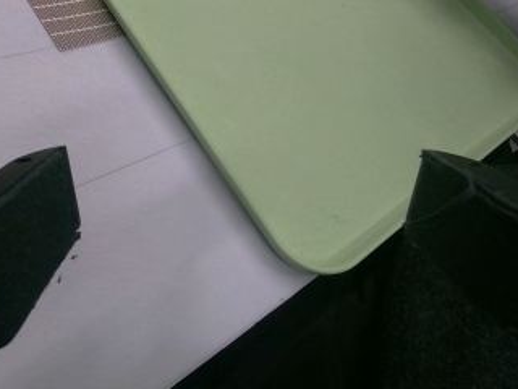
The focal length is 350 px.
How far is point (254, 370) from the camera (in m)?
0.19
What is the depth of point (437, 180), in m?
0.08
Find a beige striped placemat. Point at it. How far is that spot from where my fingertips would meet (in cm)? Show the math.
Where the fingertips would meet: pixel (234, 179), depth ~ 10.8 cm
Beige striped placemat: pixel (78, 21), depth ~ 22.8 cm
Forward = object depth - fingertip depth = 22.8 - 10.8 = 12.0 cm
Right of the fingertips ~ -9.7 cm
Down from the fingertips ~ -10.8 cm
Straight-line distance = sqrt(forward**2 + right**2 + down**2) = sqrt(12.0**2 + (-9.7)**2 + (-10.8)**2) = 18.8 cm
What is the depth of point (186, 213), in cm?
19.4
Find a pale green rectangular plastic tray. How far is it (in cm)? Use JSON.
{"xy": [319, 86], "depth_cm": 26.3}
